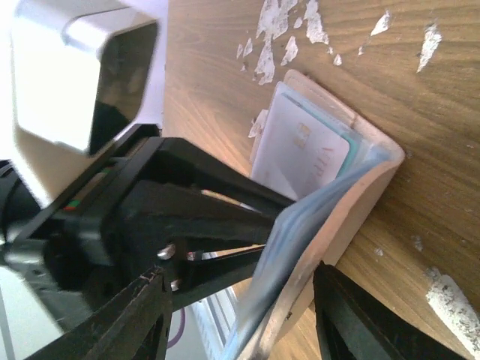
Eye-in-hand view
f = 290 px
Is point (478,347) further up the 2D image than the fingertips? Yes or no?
no
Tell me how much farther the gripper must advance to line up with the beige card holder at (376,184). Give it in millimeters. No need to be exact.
20mm
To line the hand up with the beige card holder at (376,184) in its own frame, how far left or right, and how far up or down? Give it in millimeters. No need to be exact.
right by 47mm, up by 26mm
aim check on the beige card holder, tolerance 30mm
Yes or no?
no
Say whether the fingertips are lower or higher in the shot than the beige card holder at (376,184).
lower
